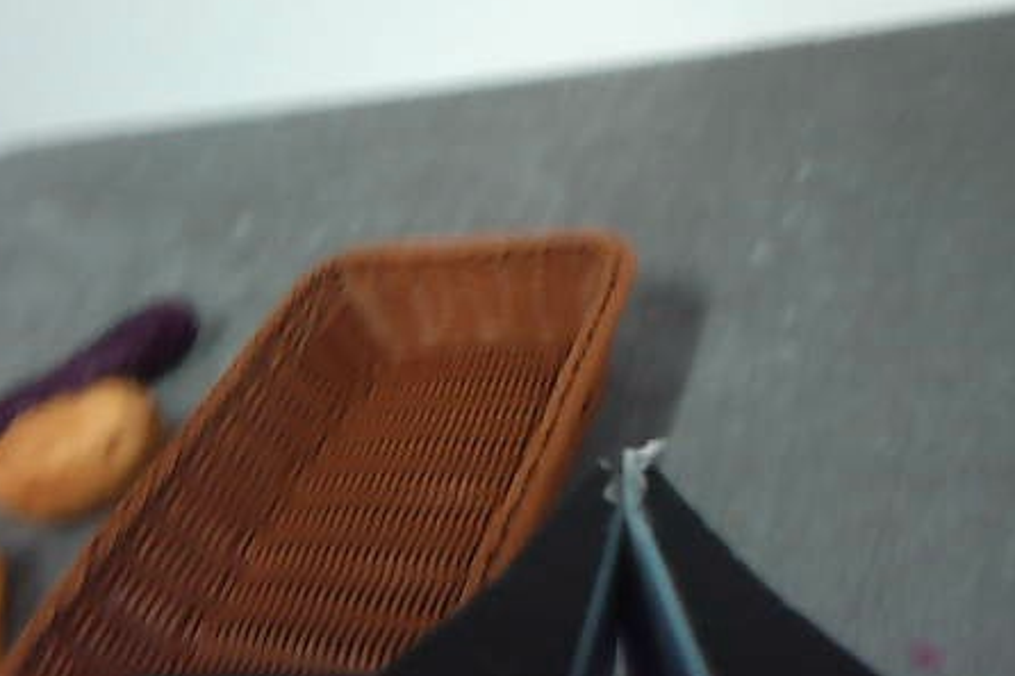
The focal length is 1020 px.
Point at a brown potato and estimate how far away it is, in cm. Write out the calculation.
Position in the image: (80, 444)
Endpoints: (46, 400), (93, 507)
Apparent size = sqrt((93 - 46)**2 + (507 - 400)**2) = 117 px
True size ~ 6.3 cm
Depth = focal length * true size / apparent size = 1020 * 6.3 / 117 = 54.9 cm
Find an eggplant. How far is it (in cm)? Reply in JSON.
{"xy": [142, 347], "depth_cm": 61.8}
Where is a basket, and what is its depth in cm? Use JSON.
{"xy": [383, 444], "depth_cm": 51.4}
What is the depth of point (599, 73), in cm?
81.2
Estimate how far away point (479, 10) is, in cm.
82.6
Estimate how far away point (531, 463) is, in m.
0.403
